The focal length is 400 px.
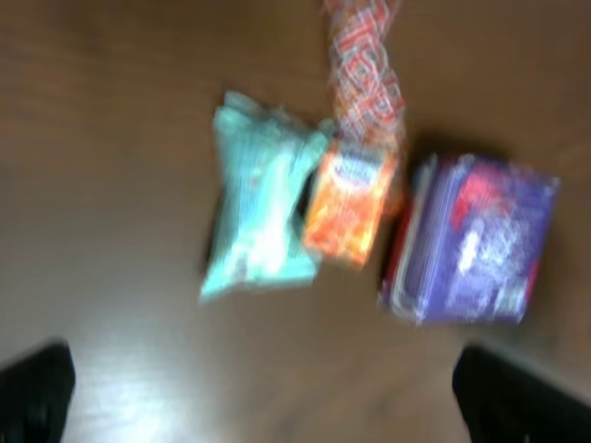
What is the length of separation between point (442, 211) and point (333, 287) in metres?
0.106

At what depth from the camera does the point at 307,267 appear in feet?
0.972

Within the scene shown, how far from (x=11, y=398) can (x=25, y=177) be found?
0.687 ft

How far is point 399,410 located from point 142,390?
0.813ft

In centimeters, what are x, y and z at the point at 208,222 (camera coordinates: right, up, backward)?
(-6.4, 0.0, -28.8)

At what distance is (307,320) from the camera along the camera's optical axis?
0.337 meters

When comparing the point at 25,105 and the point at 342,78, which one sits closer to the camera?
the point at 25,105

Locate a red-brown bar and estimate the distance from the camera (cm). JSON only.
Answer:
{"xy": [363, 67], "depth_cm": 28.2}

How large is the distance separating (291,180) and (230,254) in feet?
0.210

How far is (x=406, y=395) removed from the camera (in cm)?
39.7

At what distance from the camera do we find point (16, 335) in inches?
9.57

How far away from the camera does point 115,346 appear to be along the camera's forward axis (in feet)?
0.891

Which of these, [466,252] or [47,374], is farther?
[466,252]

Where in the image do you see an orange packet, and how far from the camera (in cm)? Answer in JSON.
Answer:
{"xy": [351, 203], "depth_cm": 29.3}

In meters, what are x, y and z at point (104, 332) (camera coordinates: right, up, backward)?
(-0.133, -0.078, -0.267)

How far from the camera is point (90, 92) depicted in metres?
0.243

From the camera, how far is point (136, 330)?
27.6cm

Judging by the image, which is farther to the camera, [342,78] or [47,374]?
[342,78]

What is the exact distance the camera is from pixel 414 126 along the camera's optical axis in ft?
1.164

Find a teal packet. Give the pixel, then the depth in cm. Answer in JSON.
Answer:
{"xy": [259, 203], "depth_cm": 25.8}
